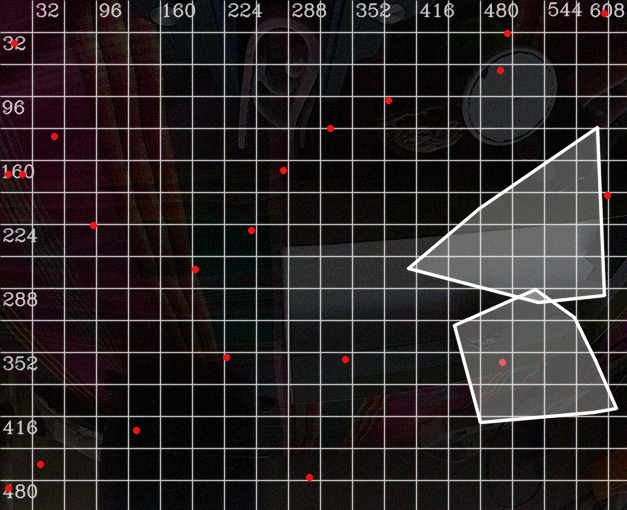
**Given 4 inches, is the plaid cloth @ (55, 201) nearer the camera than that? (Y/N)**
N.

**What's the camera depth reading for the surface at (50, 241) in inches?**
6.5

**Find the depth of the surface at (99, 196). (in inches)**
5.9

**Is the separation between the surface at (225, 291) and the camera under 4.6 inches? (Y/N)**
N.

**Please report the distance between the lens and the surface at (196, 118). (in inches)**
5.1

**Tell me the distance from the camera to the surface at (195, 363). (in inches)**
10.6

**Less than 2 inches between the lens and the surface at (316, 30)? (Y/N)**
N.

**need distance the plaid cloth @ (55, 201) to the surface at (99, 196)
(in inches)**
0.9

